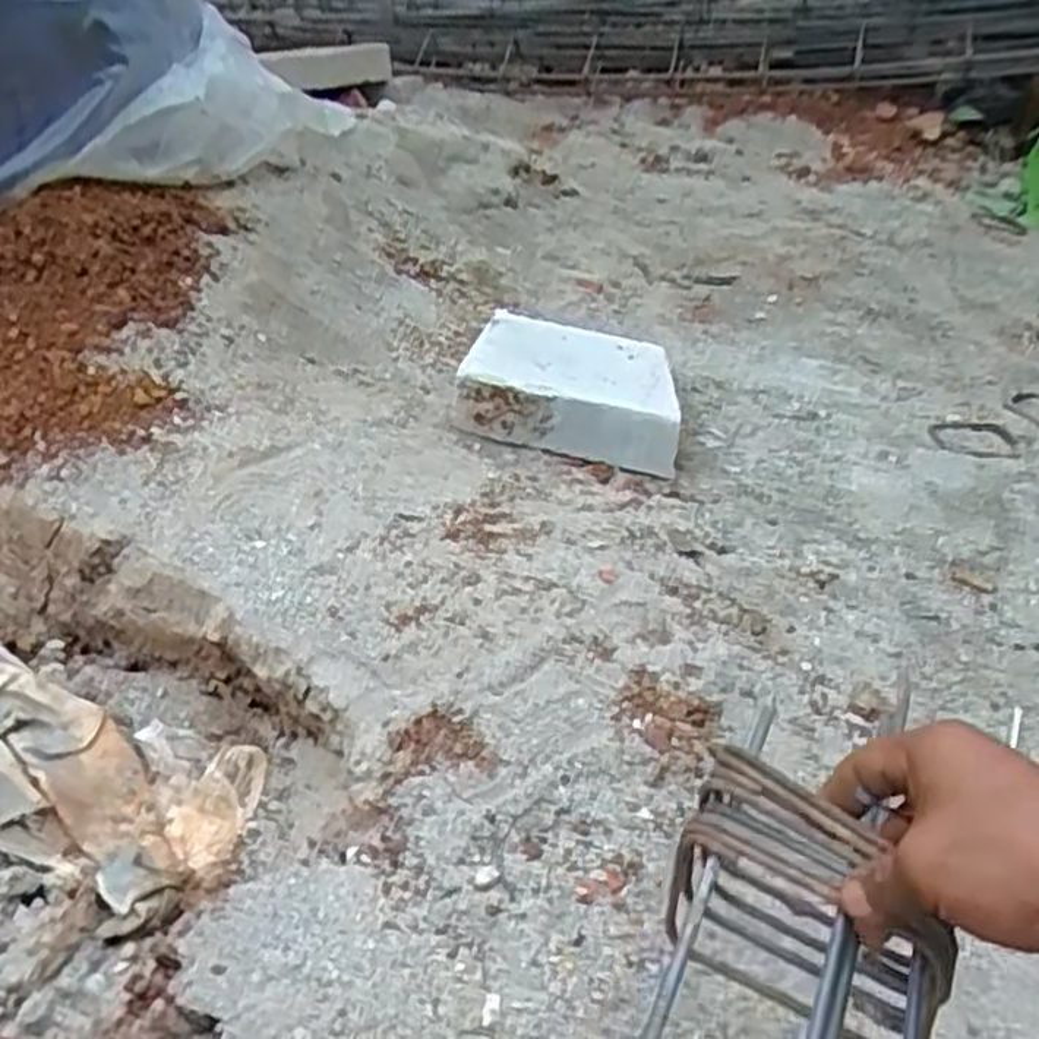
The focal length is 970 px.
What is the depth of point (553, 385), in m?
1.074
